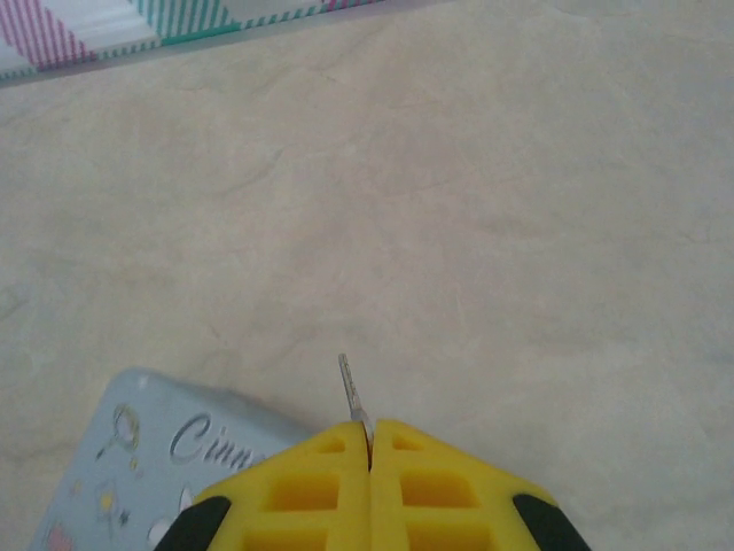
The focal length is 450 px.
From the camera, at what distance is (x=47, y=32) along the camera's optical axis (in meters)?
0.450

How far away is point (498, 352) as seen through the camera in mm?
237

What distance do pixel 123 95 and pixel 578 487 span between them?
0.464m

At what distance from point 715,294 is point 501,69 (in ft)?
0.602

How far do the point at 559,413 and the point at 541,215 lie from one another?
108 millimetres

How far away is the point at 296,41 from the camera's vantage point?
36.5 centimetres

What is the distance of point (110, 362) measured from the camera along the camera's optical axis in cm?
31.3

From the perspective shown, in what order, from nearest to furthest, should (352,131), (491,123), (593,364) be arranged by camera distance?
(593,364), (491,123), (352,131)

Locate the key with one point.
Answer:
[352,396]

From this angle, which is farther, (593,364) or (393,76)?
(393,76)

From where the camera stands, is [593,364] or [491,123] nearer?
[593,364]

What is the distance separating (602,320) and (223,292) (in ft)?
0.752

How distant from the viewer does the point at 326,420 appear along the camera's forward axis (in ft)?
0.829

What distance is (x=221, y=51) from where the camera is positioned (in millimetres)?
390

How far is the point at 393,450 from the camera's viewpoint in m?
0.078

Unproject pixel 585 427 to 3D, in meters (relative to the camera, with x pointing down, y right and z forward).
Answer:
(0.072, 0.107, 0.213)

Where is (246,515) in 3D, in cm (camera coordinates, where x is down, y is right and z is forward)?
(3.2, -1.6, 6.0)

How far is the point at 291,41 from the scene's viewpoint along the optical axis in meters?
0.367
